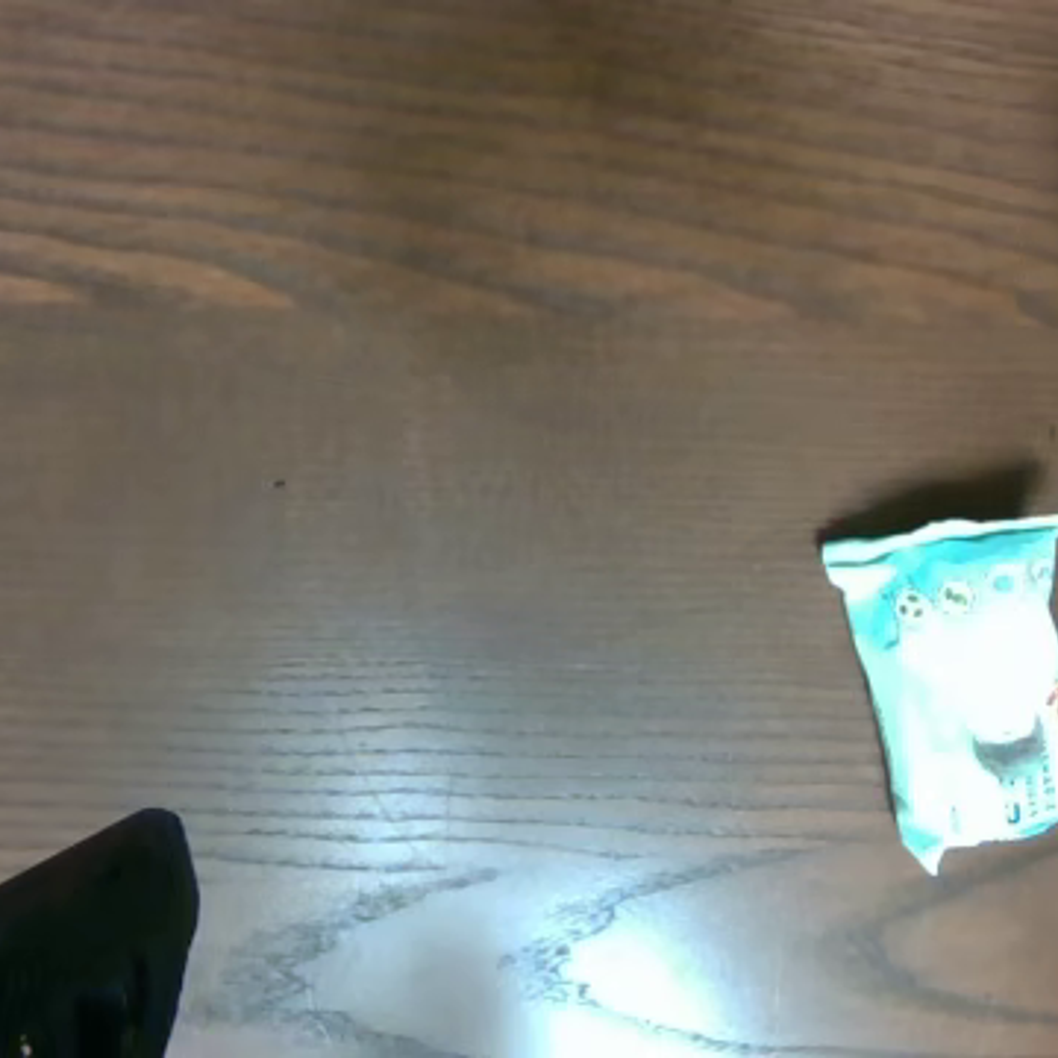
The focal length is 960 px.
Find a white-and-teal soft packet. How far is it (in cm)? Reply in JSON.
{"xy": [994, 747], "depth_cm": 31.9}
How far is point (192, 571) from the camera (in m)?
0.30
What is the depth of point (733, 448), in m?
0.32
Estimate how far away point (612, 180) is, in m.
0.31
